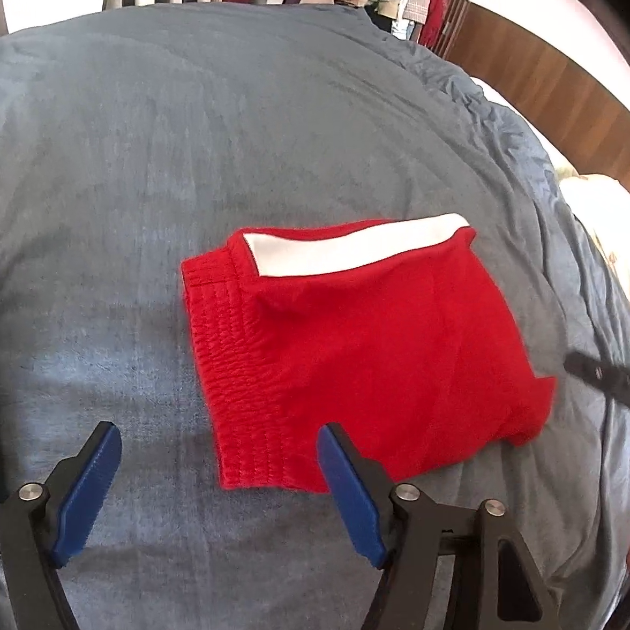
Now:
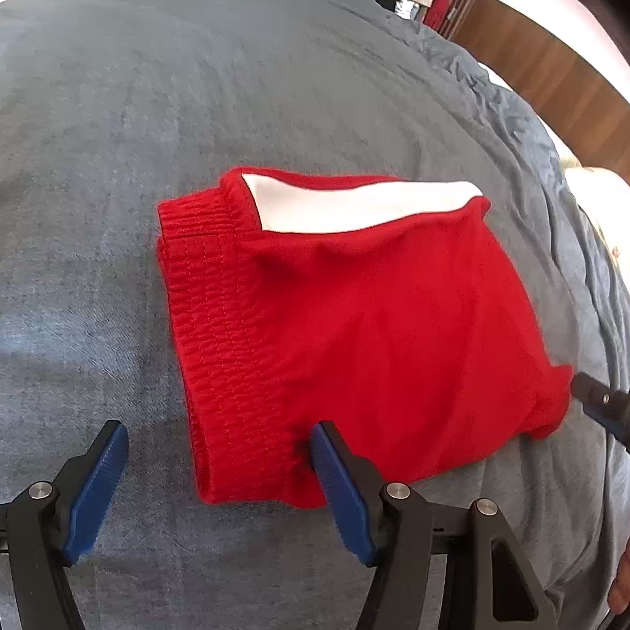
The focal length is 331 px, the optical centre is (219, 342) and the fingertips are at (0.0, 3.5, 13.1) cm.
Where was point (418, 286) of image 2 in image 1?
[404, 311]
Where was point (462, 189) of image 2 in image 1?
[449, 221]
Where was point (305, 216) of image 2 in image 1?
[298, 262]
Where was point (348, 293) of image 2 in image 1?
[339, 320]
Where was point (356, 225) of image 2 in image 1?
[346, 265]
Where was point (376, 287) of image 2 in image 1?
[364, 314]
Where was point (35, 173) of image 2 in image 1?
[73, 227]
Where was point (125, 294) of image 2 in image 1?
[160, 336]
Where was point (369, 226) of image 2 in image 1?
[358, 266]
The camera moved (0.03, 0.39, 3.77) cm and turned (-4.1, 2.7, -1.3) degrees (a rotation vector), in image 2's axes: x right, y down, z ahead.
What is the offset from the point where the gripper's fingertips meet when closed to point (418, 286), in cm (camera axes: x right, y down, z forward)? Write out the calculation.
Match in image 1: (404, 311)
Lens distortion: too large to triangulate
Depth ≈ 15.3 cm
Right of the camera ≈ 10.7 cm
Down from the camera ≈ -3.0 cm
Offset = (right, down, depth) − fingertips = (10.7, -3.0, 15.3) − (0.0, 3.5, 13.1) = (10.7, -6.5, 2.2) cm
Is that point where the fingertips would close? no
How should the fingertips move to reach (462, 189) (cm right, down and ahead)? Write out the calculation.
Match in image 1: (449, 221)
Lens distortion: too large to triangulate
Depth ≈ 19.4 cm
Right of the camera ≈ 19.8 cm
Down from the camera ≈ -12.5 cm
Offset = (right, down, depth) − fingertips = (19.8, -12.5, 19.4) − (0.0, 3.5, 13.1) = (19.8, -16.0, 6.3) cm
Is that point where the fingertips would close? no
